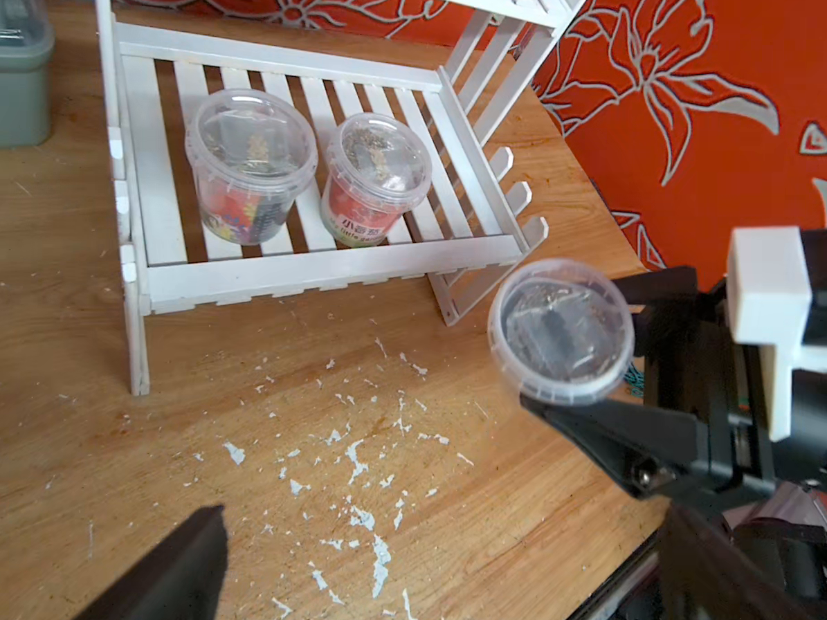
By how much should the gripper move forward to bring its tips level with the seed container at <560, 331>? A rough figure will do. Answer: 13 centimeters
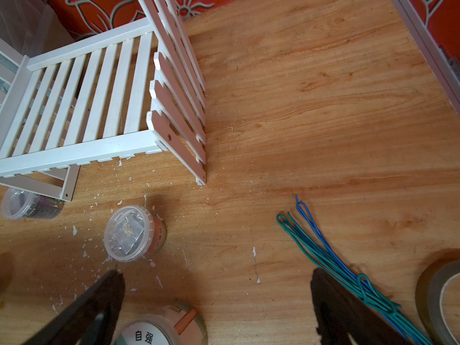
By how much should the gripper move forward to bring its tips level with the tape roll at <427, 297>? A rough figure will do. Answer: 6 centimeters
